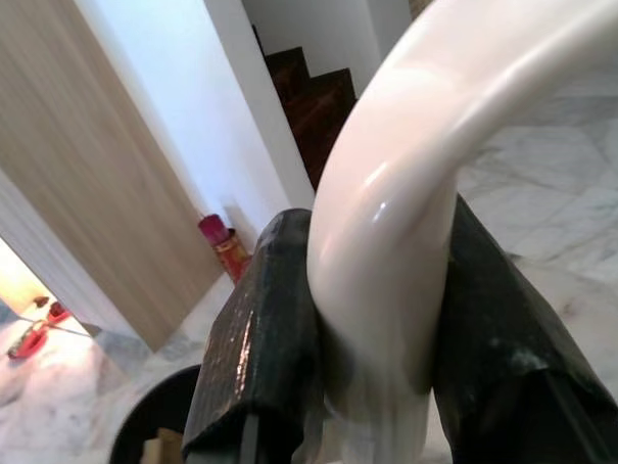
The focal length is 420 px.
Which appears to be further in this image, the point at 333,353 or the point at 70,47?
the point at 70,47

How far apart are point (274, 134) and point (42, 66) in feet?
1.926

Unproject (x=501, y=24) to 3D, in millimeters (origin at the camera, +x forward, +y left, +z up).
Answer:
(63, -30, 32)

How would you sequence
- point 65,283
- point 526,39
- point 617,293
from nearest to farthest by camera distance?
point 526,39, point 617,293, point 65,283

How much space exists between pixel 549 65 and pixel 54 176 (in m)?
1.188

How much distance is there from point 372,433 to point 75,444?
1.321 meters

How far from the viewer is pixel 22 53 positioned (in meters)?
0.962

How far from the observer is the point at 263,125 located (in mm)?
1091

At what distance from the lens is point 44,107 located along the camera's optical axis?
1006mm

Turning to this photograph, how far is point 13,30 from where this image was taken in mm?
943

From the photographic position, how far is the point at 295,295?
0.062m

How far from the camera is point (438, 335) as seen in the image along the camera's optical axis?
0.213 feet

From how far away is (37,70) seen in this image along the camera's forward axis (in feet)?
3.244

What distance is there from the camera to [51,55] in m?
1.013

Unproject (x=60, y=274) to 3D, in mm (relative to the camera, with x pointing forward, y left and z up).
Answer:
(1213, 732, -125)

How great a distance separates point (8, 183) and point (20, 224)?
0.169 m

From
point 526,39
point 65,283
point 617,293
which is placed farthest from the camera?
point 65,283

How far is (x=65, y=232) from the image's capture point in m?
1.059

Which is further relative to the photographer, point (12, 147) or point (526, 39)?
point (12, 147)

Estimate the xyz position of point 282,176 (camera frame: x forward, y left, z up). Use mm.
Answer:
(1166, 75, 160)

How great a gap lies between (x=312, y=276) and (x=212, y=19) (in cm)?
102.8

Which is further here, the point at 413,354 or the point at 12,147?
the point at 12,147

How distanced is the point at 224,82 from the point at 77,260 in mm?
605
